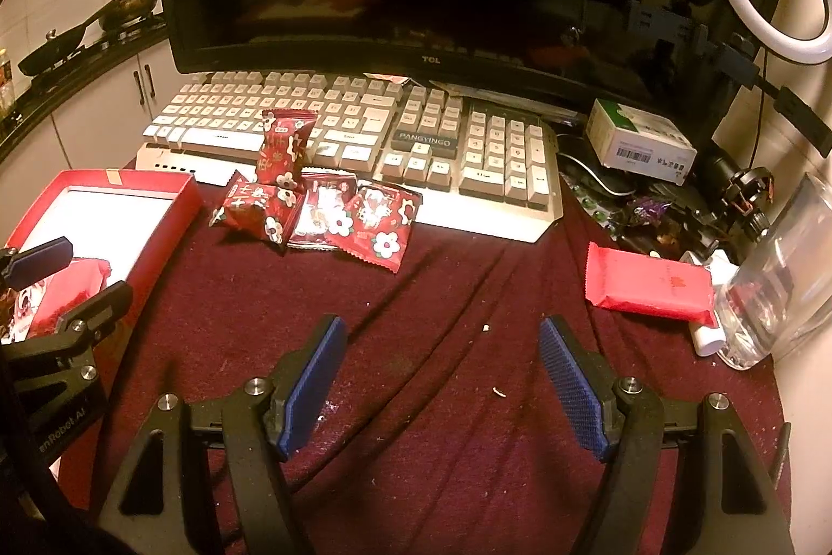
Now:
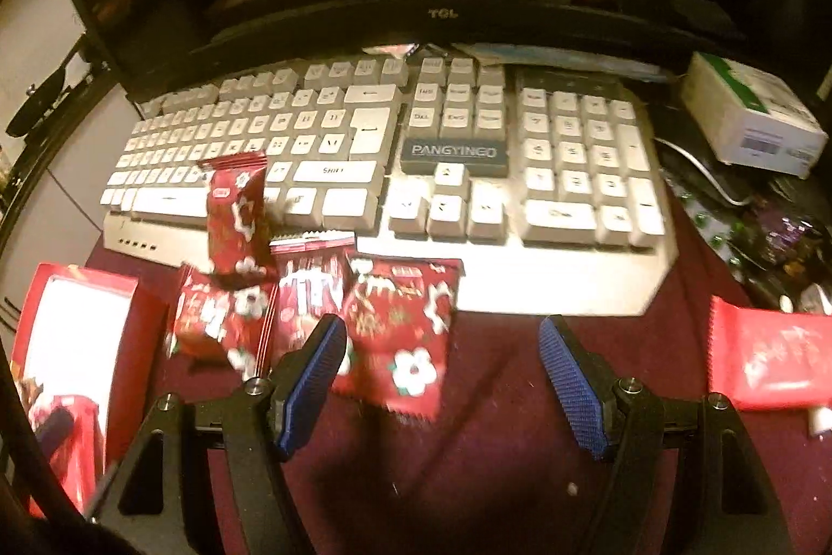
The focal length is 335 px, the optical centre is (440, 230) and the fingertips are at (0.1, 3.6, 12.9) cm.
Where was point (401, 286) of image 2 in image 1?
[387, 195]
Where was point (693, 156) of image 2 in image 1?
[586, 165]
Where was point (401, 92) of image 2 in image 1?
[396, 104]
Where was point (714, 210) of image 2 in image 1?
[600, 201]
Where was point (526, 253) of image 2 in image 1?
[460, 198]
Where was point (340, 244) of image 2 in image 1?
[348, 177]
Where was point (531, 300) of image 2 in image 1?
[461, 222]
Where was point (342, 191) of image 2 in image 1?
[356, 147]
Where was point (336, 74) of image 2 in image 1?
[355, 85]
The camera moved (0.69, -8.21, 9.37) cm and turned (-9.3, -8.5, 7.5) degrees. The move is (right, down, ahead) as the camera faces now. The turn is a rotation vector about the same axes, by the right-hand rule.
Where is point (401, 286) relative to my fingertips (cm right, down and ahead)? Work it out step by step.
In image 1: (387, 195)
Lens distortion: small
With the camera's turn undone = (387, 195) rotated by (9.3, 8.5, -7.5) degrees = (429, 144)
Disparity in y = 144 − 286 = -142 px
Pixels from centre = 144 − 230 = -86 px
Depth = (focal length × move down − pixels from centre × move ahead) / disparity = (335 × (-8.21) − (-86) × 9.37) / (-142) = (-2750.35 − (-805.82)) / (-142) = -1944.53 / (-142) = 13.7 cm
Right of the camera = (x − centre x) × depth / focal length = (401 − 440) × 13.7 / 335 = -1.6 cm
Down from the camera = (y − centre y) × depth / focal length = (286 − 230) × 13.7 / 335 = 2.3 cm
Offset = (right, down, depth) − fingertips = (-1.6, 2.3, 13.7) − (0.1, 3.6, 12.9) = (-1.7, -1.3, 0.8) cm
Would the fingertips close on that exact spot? maybe
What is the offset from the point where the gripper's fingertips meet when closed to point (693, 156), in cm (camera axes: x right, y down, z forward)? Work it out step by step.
In image 1: (586, 165)
Lens distortion: large, but it has little effect on this depth
With the camera's turn undone = (586, 165) rotated by (9.3, 8.5, -7.5) degrees = (645, 73)
Disparity in y = 73 − 156 = -83 px
Pixels from centre = 73 − 230 = -157 px
Depth = (focal length × move down − pixels from centre × move ahead) / disparity = (335 × (-8.21) − (-157) × 9.37) / (-83) = (-2750.35 − (-1471.09)) / (-83) = -1279.26 / (-83) = 15.4 cm
Right of the camera ≈ 15.2 cm
Down from the camera ≈ -4.4 cm
Offset = (right, down, depth) − fingertips = (15.2, -4.4, 15.4) − (0.1, 3.6, 12.9) = (15.1, -8.0, 2.5) cm
Would the fingertips close on that exact spot? no
